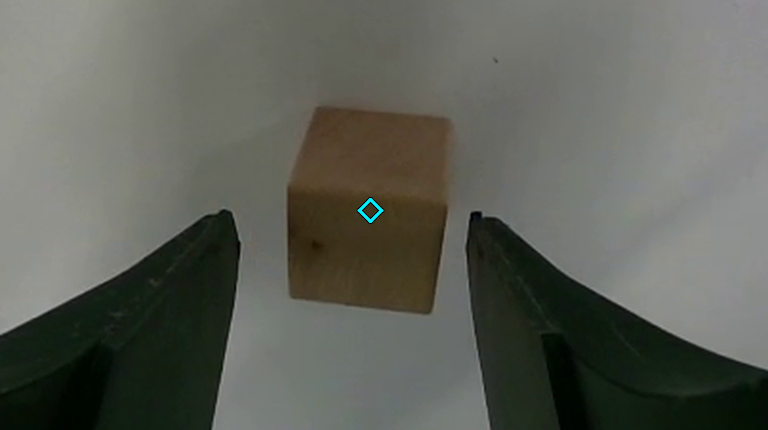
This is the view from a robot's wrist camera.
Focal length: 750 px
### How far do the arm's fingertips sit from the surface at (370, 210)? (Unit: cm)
1.3

